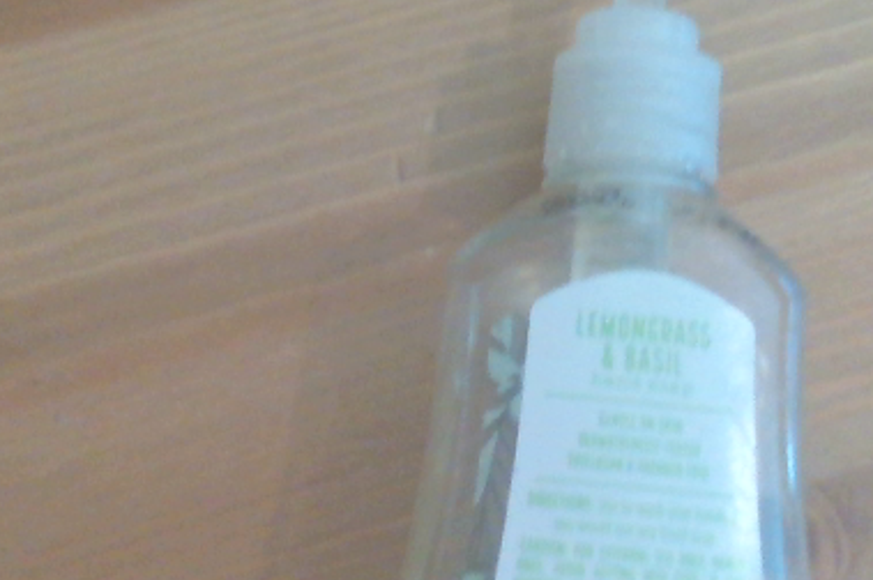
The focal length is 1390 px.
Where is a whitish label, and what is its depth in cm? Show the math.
Location: (627, 558)
Opposite edges: (514, 462), (754, 462)
Size in pixels = 754 - 514 = 240 px
Actual size ≈ 3.4 cm
Depth = focal length × actual size / size in pixels = 1390 × 3.4 / 240 = 19.7 cm
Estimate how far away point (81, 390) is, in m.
0.23
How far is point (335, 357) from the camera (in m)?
0.23
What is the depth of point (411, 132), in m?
0.24
